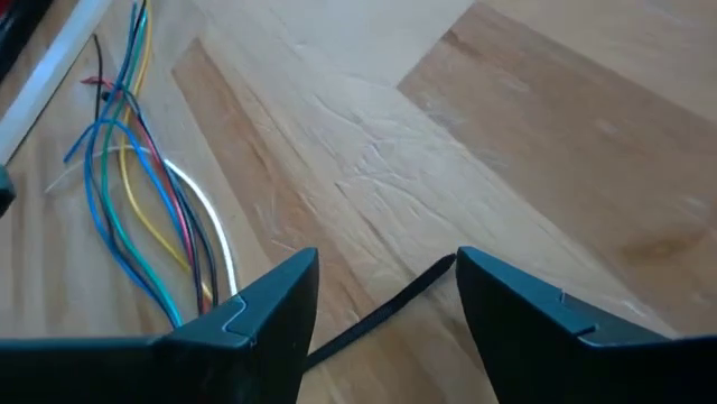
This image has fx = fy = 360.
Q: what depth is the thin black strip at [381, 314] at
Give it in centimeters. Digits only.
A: 12.3
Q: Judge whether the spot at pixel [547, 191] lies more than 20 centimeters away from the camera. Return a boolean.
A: False
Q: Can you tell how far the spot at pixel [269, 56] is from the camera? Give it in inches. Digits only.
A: 7.6
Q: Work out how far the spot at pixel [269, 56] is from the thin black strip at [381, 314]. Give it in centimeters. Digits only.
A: 14.6
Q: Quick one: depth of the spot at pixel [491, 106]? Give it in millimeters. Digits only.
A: 122
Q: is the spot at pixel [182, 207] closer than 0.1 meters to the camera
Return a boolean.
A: False
